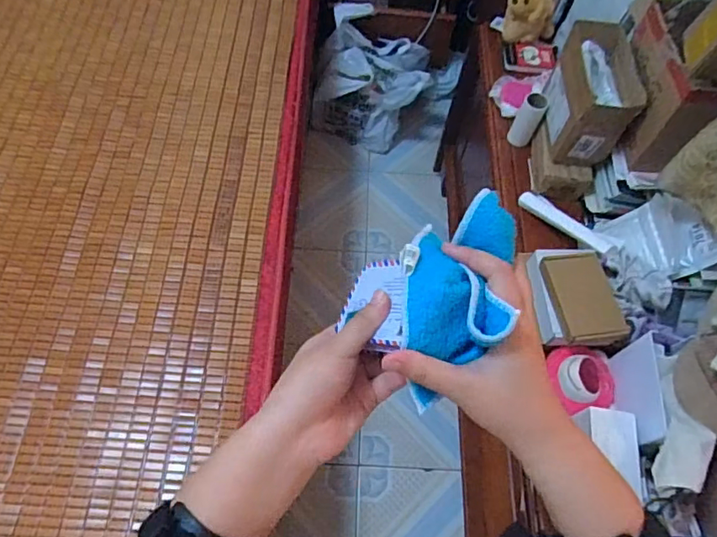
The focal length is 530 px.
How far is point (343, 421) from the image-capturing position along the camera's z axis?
1.147 feet

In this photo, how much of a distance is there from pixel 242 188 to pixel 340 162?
78.8cm

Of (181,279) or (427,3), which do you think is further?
(427,3)

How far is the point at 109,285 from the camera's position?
0.954 meters

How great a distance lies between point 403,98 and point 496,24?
18.68 inches

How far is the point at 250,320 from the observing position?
92.8 cm

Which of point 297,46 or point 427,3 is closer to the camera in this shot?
point 297,46

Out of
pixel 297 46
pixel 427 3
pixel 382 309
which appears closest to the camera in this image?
pixel 382 309

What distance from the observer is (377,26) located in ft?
5.887

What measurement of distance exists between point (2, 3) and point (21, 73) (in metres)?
0.276

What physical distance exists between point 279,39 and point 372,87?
1.512ft

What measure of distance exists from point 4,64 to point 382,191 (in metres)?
1.062

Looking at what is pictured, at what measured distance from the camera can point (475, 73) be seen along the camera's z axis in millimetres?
1372

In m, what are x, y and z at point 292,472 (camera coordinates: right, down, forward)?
(-0.040, 0.124, 0.320)

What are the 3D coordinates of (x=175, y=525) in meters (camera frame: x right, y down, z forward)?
(-0.106, 0.148, 0.301)

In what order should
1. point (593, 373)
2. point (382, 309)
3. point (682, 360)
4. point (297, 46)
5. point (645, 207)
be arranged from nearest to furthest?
point (382, 309)
point (682, 360)
point (593, 373)
point (645, 207)
point (297, 46)

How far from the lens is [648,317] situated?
848mm

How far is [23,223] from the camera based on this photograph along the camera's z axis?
100.2 cm

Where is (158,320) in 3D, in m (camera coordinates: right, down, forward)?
(-0.350, 0.091, 0.921)

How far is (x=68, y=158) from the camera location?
1.090 m

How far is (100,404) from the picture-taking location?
33.40 inches

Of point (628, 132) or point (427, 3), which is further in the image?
point (427, 3)

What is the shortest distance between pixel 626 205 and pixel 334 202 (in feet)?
3.231
